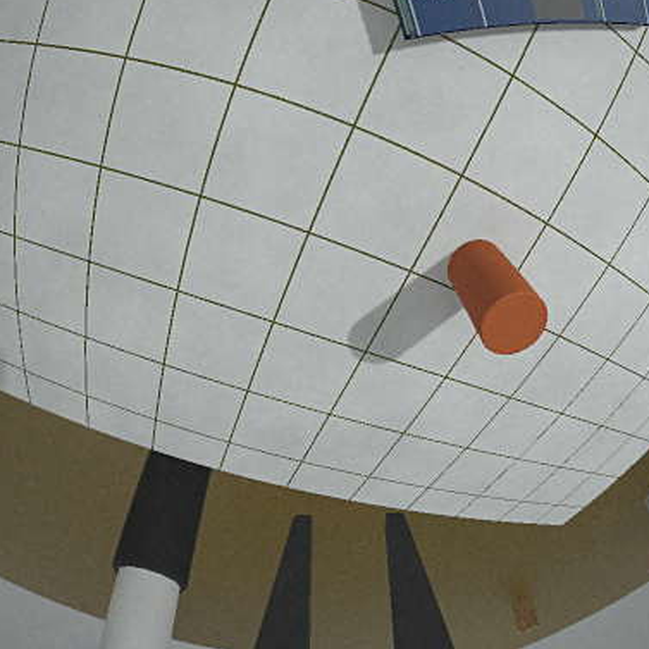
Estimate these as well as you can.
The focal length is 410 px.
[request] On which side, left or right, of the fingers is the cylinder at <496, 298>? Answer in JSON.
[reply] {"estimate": "right"}
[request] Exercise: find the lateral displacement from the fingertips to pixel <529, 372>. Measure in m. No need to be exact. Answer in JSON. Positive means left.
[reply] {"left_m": -0.11}
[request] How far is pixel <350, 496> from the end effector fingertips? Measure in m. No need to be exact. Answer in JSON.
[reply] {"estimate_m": 0.19}
